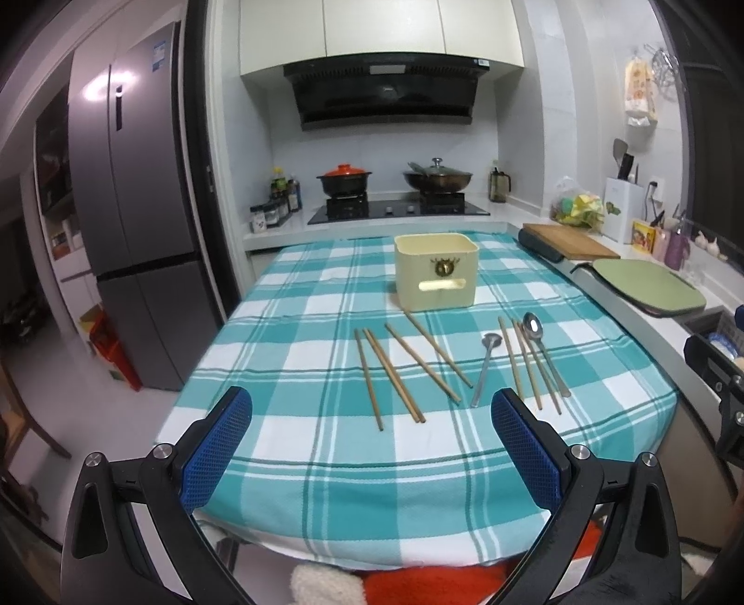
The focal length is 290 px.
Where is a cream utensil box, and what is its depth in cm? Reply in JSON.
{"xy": [435, 265], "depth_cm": 52.7}
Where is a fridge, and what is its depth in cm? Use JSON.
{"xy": [138, 221], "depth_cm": 89.2}
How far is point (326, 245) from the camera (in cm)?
99.1
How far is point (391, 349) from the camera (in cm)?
47.7
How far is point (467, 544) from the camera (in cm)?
19.4
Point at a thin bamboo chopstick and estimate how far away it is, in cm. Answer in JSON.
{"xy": [437, 379], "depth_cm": 39.6}
